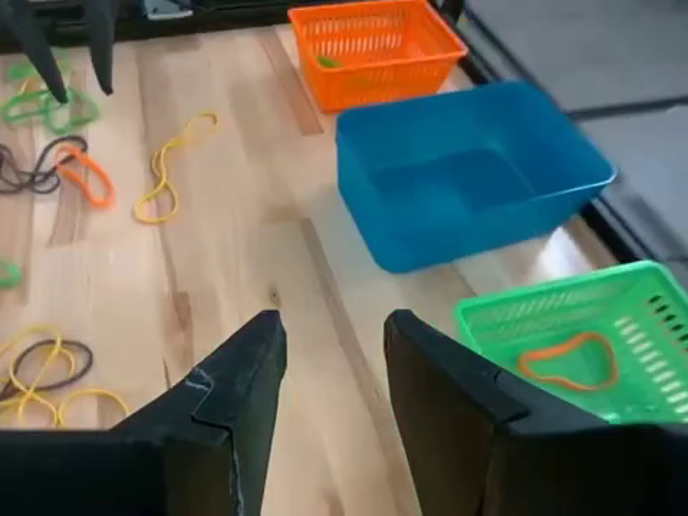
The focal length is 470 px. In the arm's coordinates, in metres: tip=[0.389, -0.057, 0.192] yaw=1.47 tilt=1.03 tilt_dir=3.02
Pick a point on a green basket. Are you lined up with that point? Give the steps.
Green basket: pixel (687, 380)
Going straight down, the gripper lands at: (305, 501)
Gap right in the picture ≈ 0.238 m
Gap up in the picture ≈ 0.063 m
Picture right, in the arm's axes = (cos(yaw), sin(yaw)) = (cos(1.47), sin(1.47)) = (0.101, 0.995)
Picture up, in the arm's axes = (-sin(yaw), cos(yaw)) = (-0.995, 0.101)
Move = gap right × picture right + gap up × picture up = 0.238 × (0.101, 0.995) + 0.063 × (-0.995, 0.101) = (-0.039, 0.243) m
Target = tip + move = (0.389, -0.057) + (-0.039, 0.243) = (0.350, 0.186) m
Length of the move = √((-0.039)² + 0.243²) = 0.246 m
Lined up (within 0.02 m)? 0.246 ≥ 0.02, so no
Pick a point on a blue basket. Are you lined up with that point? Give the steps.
Blue basket: pixel (473, 168)
Going straight down, the gripper lands at: (305, 501)
Gap right in the picture ≈ 0.156 m
Gap up in the picture ≈ 0.273 m
Picture right, in the arm's axes = (cos(yaw), sin(yaw)) = (cos(1.47), sin(1.47)) = (0.101, 0.995)
Picture up, in the arm's axes = (-sin(yaw), cos(yaw)) = (-0.995, 0.101)
Move = gap right × picture right + gap up × picture up = 0.156 × (0.101, 0.995) + 0.273 × (-0.995, 0.101) = (-0.256, 0.183) m
Target = tip + move = (0.389, -0.057) + (-0.256, 0.183) = (0.133, 0.126) m
Length of the move = √((-0.256)² + 0.183²) = 0.315 m
Lined up (within 0.02 m)? 0.315 ≥ 0.02, so no
